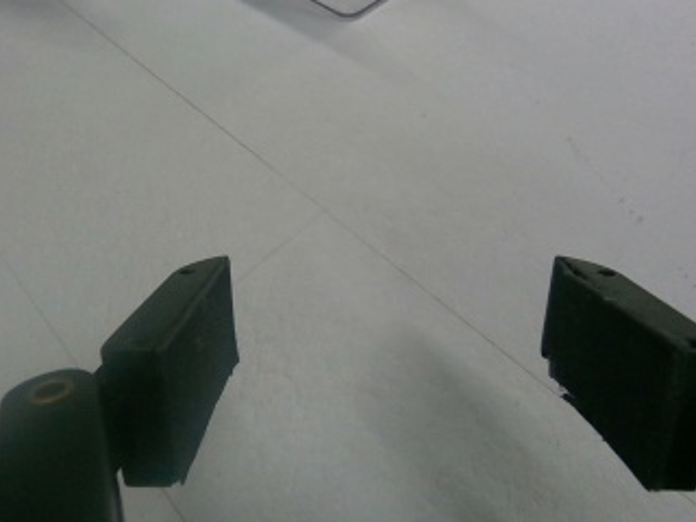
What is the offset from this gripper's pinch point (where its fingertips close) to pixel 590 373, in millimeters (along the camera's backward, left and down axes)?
(28, -35, 14)

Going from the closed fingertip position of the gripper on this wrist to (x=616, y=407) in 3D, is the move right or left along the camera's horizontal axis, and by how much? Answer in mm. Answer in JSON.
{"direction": "right", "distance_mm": 36}

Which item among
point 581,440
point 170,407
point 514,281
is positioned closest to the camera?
point 170,407

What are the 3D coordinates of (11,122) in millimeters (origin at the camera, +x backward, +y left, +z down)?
(-201, 144, -59)

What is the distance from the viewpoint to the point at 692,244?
157mm

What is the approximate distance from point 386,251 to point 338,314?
28 mm

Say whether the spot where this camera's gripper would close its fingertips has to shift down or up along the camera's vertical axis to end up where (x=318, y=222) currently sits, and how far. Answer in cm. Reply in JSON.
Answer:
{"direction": "up", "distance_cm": 2.0}

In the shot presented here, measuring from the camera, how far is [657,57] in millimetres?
205

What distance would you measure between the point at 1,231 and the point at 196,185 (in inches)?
2.86

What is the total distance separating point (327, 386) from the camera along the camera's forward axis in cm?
13.8

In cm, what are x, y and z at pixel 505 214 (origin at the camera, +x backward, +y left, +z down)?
(-16.6, -5.5, -1.6)

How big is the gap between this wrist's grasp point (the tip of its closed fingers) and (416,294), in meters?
0.042

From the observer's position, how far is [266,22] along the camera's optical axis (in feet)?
0.754

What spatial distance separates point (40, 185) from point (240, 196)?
8.0 cm

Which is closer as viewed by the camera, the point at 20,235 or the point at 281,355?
the point at 281,355

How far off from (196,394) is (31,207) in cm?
14.5

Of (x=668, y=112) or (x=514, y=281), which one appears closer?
(x=514, y=281)

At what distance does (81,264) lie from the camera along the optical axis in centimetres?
16.3

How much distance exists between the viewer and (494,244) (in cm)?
16.0

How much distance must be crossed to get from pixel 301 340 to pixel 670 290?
4.64 inches

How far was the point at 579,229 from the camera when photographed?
16.2 centimetres

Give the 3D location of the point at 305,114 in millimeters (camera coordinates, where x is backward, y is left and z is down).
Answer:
(-196, 18, -61)

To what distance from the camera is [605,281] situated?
85 millimetres

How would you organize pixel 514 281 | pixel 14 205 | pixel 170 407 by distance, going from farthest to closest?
pixel 14 205
pixel 514 281
pixel 170 407

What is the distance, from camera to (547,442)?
128mm

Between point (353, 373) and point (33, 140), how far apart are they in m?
0.166

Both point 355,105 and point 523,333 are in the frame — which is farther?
point 355,105
